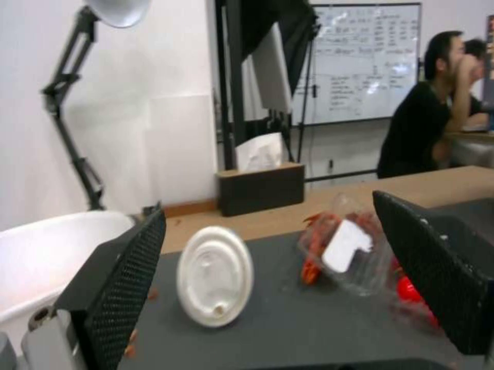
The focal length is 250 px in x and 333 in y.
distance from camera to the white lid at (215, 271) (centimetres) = 28
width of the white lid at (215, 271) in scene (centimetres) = 9
